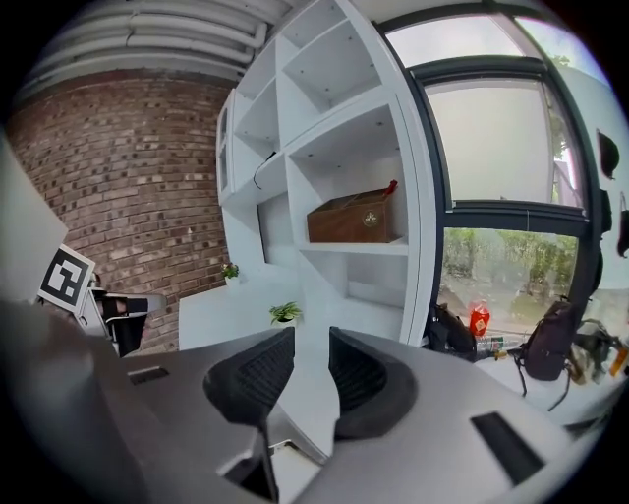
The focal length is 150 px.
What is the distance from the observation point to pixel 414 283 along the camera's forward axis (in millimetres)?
197

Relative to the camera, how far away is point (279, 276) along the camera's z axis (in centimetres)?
91.0

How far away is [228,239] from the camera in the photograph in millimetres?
851

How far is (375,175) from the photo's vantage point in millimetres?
476

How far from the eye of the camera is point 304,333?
0.39m

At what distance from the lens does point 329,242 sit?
0.32m

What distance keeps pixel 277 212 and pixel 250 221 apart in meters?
0.22

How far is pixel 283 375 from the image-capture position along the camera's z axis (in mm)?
89

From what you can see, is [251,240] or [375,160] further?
[251,240]

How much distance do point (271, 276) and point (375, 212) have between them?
0.84 meters

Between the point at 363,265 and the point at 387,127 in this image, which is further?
the point at 363,265

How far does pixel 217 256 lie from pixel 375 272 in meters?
0.98

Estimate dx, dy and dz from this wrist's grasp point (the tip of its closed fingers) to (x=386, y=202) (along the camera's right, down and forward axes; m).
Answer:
(0.130, -0.143, 0.121)

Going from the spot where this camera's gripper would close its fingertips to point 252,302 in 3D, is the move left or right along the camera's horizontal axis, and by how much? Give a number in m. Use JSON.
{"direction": "left", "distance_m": 0.262}

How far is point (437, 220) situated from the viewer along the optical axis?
537 mm

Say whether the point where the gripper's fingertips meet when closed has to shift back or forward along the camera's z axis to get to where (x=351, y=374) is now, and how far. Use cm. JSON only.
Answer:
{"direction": "back", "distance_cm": 3.2}

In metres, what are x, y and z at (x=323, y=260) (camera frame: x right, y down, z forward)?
(0.031, 0.015, 0.447)

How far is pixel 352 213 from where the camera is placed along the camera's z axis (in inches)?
10.53

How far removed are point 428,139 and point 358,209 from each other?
65.4 centimetres

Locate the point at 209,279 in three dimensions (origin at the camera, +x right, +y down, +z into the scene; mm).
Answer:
(-711, 162, 891)

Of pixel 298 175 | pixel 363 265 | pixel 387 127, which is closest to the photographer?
pixel 387 127

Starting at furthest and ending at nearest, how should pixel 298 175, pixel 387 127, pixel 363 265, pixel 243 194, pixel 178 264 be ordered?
pixel 178 264 → pixel 243 194 → pixel 363 265 → pixel 298 175 → pixel 387 127

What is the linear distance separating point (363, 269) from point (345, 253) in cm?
8.9

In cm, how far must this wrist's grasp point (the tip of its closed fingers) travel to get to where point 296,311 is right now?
32.0

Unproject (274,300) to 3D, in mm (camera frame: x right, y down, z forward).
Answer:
(-167, 195, 612)

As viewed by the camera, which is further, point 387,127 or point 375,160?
point 375,160

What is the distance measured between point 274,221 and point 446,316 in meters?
1.09
